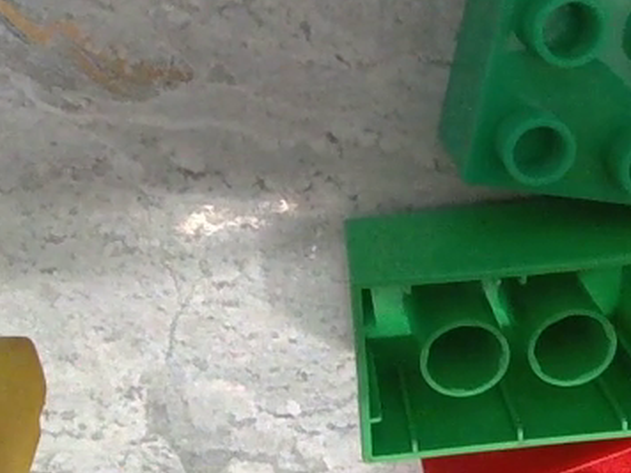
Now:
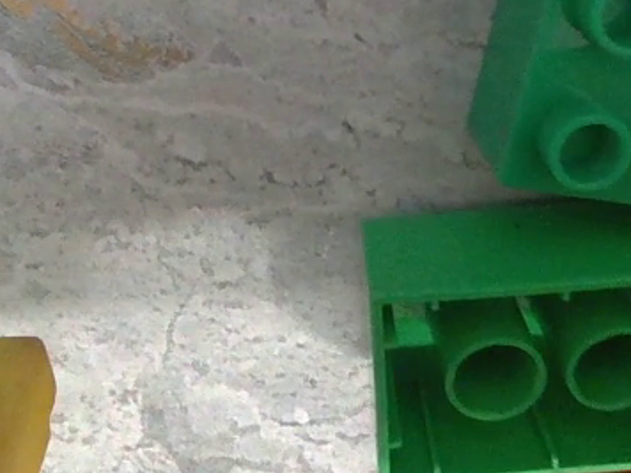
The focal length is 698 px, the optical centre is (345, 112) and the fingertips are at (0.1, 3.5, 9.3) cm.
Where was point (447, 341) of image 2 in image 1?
[421, 325]
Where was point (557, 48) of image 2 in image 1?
[508, 62]
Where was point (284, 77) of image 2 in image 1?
[274, 93]
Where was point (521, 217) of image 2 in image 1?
[487, 214]
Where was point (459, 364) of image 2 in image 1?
[432, 344]
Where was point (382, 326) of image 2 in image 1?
[361, 309]
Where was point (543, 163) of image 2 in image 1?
[499, 162]
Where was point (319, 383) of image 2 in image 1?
[310, 376]
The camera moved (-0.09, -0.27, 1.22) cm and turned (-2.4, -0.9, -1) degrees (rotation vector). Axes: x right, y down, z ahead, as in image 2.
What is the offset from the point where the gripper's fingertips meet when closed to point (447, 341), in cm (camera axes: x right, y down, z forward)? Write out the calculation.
In image 1: (421, 325)
Lens distortion: small
Without the rotation = (421, 325) rotated by (2.4, 0.9, 1) degrees = (428, 295)
Shift in y = 295 − 341 = -46 px
Pixels from centre = 295 − 112 = 183 px
Depth = (focal length × move down − pixels from centre × move ahead) / shift = (698 × (-0.27) − 183 × 1.22) / (-46) = (-188.46 − 223.26) / (-46) = -411.72 / (-46) = 9.0 cm
Right of the camera = (x − centre x) × depth / focal length = (447 − 345) × 9.0 / 698 = 1.3 cm
Down from the camera = (y − centre y) × depth / focal length = (341 − 112) × 9.0 / 698 = 3.0 cm
Offset = (right, down, depth) − fingertips = (1.3, 3.0, 9.0) − (0.1, 3.5, 9.3) = (1.2, -0.5, -0.3) cm
Between the fingers? yes
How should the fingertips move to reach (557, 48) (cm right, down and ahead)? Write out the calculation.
In image 1: (508, 62)
Lens distortion: small
Without the rotation = (508, 62) rotated by (2.4, 0.9, 1) degrees = (521, 35)
Shift in x = 521 − 557 = -36 px
Pixels from centre = 521 − 345 = 176 px
Depth = (focal length × move right − pixels from centre × move ahead) / shift = (698 × (-0.09) − 176 × 1.22) / (-36) = (-62.82 − 214.72) / (-36) = -277.54 / (-36) = 7.7 cm
Right of the camera = (x − centre x) × depth / focal length = (557 − 345) × 7.7 / 698 = 2.3 cm
Down from the camera = (y − centre y) × depth / focal length = (48 − 112) × 7.7 / 698 = -0.7 cm
Offset = (right, down, depth) − fingertips = (2.3, -0.7, 7.7) − (0.1, 3.5, 9.3) = (2.2, -4.2, -1.6) cm
Between the fingers? no
